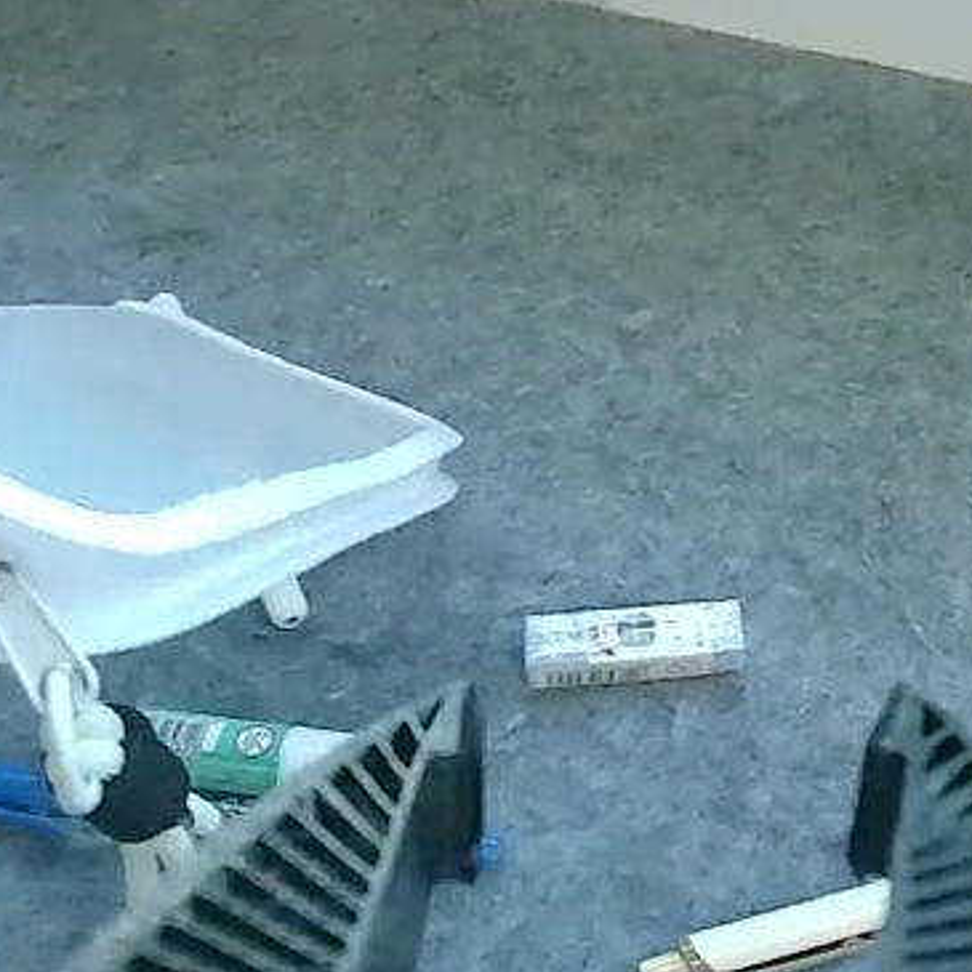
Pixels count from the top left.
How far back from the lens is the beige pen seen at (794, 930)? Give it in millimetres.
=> Somewhere near 289 mm.
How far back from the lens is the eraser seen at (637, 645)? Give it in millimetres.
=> Somewhere near 326 mm.
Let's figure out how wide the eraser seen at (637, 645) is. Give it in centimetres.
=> It measures about 2.0 cm.
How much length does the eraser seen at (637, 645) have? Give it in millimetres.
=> 60 mm end to end.
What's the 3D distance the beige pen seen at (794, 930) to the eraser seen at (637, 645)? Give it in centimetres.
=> 8.2 cm or so.
